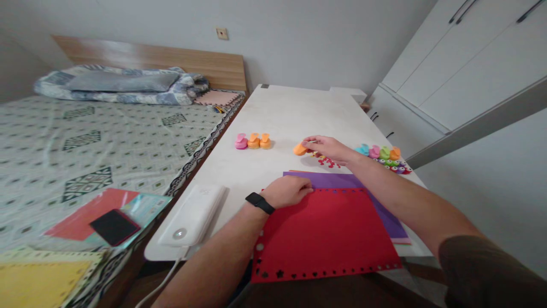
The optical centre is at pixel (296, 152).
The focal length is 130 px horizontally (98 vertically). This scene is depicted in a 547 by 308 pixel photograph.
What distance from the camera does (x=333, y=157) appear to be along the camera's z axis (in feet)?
1.03

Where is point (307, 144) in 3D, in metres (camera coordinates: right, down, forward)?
(0.029, -0.027, 0.348)

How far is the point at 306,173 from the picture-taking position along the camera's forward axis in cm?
42.0

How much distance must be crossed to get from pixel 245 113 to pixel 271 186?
51.1 centimetres

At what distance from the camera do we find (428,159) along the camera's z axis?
40.56 inches

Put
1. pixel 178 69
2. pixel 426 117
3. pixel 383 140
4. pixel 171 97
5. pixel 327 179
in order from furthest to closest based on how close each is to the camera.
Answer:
pixel 178 69 → pixel 171 97 → pixel 426 117 → pixel 383 140 → pixel 327 179

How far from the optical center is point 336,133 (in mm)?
599

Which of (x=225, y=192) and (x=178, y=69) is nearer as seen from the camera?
(x=225, y=192)

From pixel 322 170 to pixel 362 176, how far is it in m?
0.15

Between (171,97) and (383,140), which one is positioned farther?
(171,97)

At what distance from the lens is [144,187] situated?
0.64m

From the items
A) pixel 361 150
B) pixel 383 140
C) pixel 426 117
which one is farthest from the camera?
pixel 426 117

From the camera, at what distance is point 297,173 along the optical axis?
421 mm

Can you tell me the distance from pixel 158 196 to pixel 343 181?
800mm

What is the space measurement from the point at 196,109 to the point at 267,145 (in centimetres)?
109.9

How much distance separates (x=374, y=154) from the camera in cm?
48.9

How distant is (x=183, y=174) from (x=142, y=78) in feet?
4.36

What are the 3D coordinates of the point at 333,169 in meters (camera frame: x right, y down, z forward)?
(0.124, 0.079, 0.445)

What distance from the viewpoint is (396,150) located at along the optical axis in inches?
19.65

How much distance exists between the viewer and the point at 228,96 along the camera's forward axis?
1299 millimetres

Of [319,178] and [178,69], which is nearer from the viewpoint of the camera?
[319,178]

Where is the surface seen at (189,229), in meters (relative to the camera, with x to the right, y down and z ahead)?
(-0.211, 0.201, 0.260)

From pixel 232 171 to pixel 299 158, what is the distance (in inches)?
8.54
